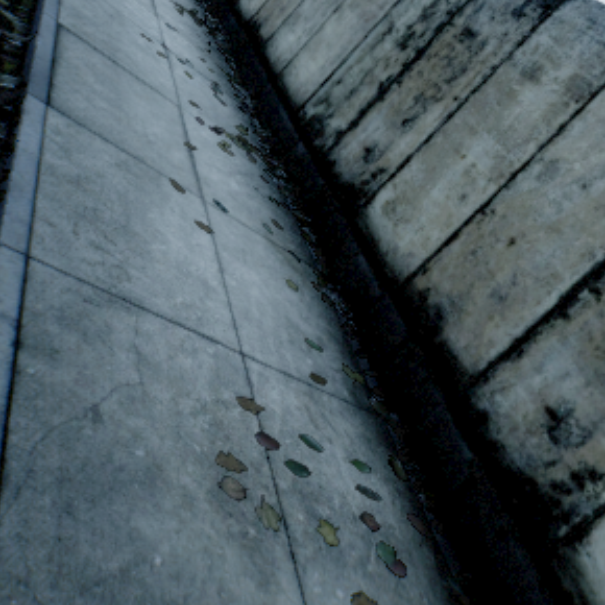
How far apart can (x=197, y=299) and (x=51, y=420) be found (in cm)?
160

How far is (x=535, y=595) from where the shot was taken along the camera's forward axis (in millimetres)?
3768

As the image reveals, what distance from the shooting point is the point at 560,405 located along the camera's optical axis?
13.5ft

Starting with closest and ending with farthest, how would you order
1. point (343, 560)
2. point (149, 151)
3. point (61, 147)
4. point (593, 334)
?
point (343, 560)
point (593, 334)
point (61, 147)
point (149, 151)

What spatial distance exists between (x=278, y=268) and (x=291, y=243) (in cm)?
75

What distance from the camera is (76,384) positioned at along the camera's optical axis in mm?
3015

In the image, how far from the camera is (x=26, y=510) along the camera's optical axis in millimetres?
2434

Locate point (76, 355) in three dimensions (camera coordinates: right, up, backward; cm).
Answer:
(-98, -22, -315)

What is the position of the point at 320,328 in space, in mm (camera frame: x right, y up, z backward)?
(167, -184, -5322)

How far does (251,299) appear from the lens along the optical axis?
15.8 ft

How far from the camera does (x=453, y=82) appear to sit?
6.25 metres

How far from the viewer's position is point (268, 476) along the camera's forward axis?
11.4 ft

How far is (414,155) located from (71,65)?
3081 millimetres

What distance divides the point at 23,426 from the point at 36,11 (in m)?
5.18

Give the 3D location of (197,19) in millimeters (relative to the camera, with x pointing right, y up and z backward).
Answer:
(-1723, 4765, -11053)

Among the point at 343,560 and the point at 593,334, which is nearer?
the point at 343,560

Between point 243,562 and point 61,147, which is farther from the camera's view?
point 61,147

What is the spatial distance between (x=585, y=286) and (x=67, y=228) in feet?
10.6

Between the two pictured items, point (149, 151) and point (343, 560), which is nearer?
point (343, 560)

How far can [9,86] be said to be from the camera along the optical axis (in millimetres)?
4973

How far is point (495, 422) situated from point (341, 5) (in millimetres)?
6583

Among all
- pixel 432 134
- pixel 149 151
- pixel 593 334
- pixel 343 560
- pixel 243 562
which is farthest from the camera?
pixel 432 134

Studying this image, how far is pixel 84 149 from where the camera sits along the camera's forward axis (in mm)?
4678
